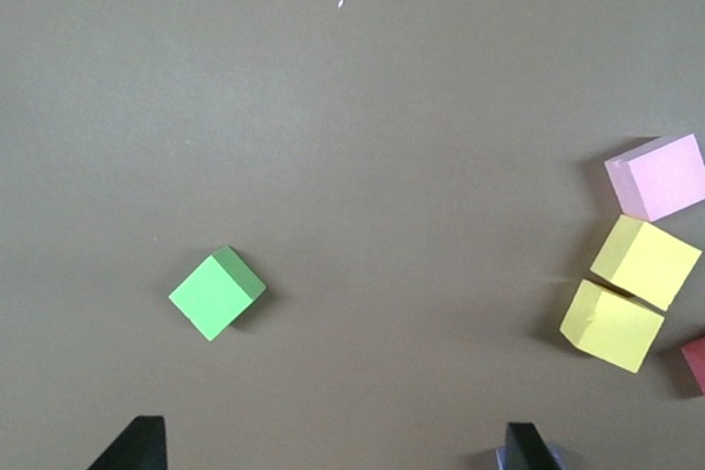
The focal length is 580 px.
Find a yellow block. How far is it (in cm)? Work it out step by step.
Location: (604, 324)
Edges: (597, 356), (624, 297)
Apparent span = √((624 − 597)² + (356 − 297)²) = 65 px
Physical span ≈ 6.0 cm
Distance from the camera = focal length × physical span ÷ apparent span = 580 × 6.0 ÷ 65 = 53.5 cm
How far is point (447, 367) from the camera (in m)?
0.61
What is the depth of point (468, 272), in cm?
59.3
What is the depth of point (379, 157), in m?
0.58
